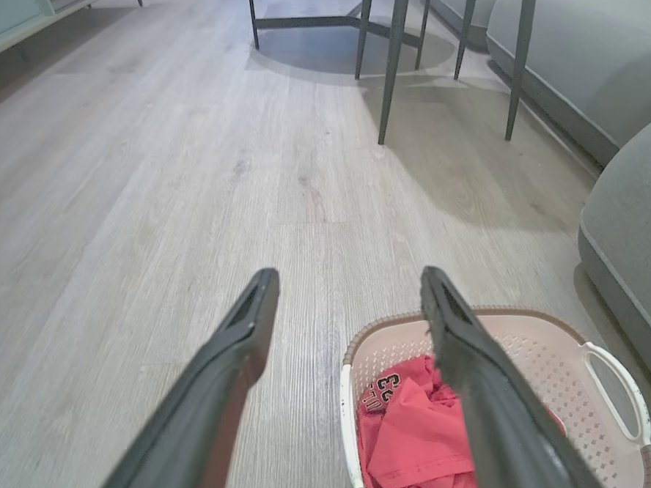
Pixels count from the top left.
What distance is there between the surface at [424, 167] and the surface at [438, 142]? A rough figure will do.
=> Measured point to point, the surface at [424, 167] and the surface at [438, 142] are 14 cm apart.
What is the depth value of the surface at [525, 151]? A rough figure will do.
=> The estimated depth of the surface at [525, 151] from the camera is 97 cm.
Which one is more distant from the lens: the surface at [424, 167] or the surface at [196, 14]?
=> Looking at the surface at [424, 167] and the surface at [196, 14], the one further back is the surface at [196, 14].
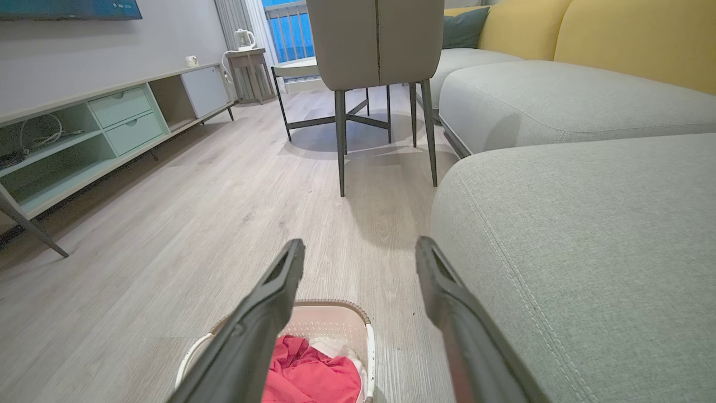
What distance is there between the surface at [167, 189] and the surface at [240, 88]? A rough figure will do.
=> Measured point to point, the surface at [167, 189] and the surface at [240, 88] are 219 cm apart.
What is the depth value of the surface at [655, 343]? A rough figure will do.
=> The estimated depth of the surface at [655, 343] from the camera is 20 cm.
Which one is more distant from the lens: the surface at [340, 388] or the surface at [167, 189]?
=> Looking at the surface at [340, 388] and the surface at [167, 189], the one further back is the surface at [167, 189].
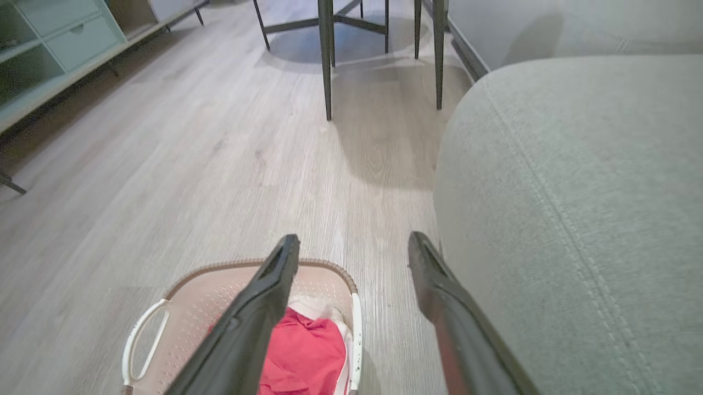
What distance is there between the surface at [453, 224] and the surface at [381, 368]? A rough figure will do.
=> Measured point to point, the surface at [453, 224] and the surface at [381, 368] are 26 cm apart.
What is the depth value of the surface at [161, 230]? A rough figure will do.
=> The estimated depth of the surface at [161, 230] from the camera is 70 cm.
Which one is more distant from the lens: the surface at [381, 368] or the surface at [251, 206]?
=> Looking at the surface at [381, 368] and the surface at [251, 206], the one further back is the surface at [251, 206].
